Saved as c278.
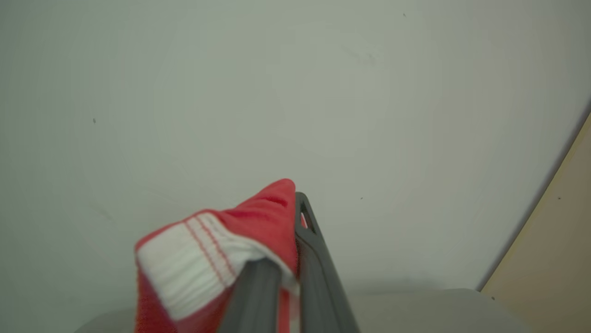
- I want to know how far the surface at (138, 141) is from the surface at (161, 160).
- My estimate is 0.044 m.
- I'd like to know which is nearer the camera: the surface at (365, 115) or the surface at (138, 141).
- Going with the surface at (138, 141).
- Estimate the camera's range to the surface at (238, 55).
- It's about 0.357 m away.
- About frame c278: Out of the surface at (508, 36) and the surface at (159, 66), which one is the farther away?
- The surface at (508, 36) is further away.
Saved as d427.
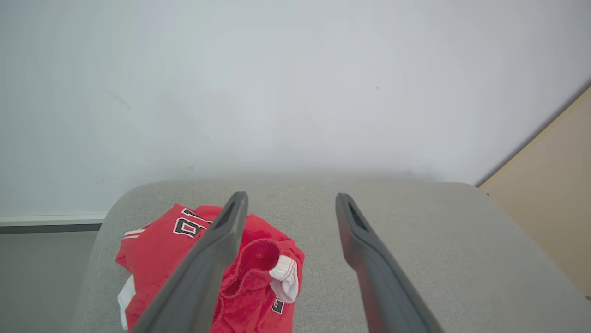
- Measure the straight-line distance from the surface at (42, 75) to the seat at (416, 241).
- Around 0.745 m, point to point.
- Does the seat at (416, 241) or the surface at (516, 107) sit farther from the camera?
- The surface at (516, 107), by depth.
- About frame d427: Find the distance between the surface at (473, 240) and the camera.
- Its depth is about 0.502 m.
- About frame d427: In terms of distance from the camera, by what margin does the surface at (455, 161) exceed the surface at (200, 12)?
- Looks like 0.352 m.
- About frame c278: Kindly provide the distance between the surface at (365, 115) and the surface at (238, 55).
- I get 0.255 m.
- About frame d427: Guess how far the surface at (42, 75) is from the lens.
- Looks like 0.352 m.
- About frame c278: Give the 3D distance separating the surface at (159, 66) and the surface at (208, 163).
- Around 0.166 m, point to point.
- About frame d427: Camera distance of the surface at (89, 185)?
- 0.531 m from the camera.
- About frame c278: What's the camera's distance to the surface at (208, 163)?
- It's about 0.410 m away.
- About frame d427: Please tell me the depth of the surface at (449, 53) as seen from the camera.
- Its depth is about 0.440 m.
